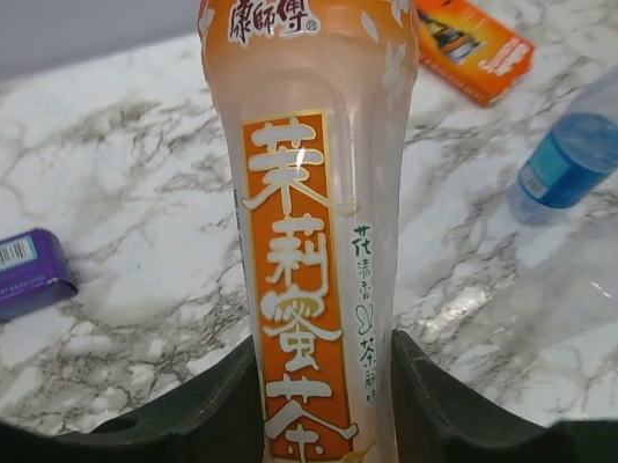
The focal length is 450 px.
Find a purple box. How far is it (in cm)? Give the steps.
Pixel: (20, 271)
Edge pixels: (3, 240), (29, 313)
Size in the image = √((29 - 3)² + (313 - 240)²) = 77 px
Actual size ≈ 5.9 cm
Distance from the camera = focal length · actual size / size in the image = 450 · 5.9 / 77 = 34.5 cm
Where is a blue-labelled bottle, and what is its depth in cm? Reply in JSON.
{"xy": [573, 161], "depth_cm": 36.6}
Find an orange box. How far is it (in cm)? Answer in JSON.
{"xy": [472, 35], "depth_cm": 51.3}
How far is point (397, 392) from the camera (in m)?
0.092
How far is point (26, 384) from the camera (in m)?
0.349
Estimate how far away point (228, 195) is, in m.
0.428
